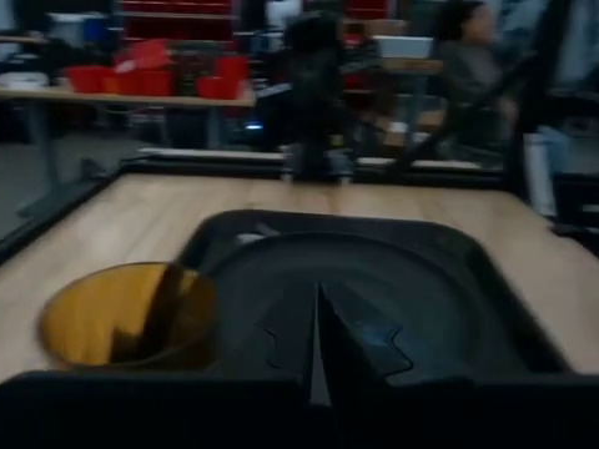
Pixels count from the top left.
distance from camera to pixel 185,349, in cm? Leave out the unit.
19.7
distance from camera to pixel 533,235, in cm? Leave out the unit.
61.1
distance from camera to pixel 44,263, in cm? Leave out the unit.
46.5
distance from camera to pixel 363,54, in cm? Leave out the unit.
55.3
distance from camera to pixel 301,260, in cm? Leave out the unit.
46.4
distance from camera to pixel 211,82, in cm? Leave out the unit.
230.6
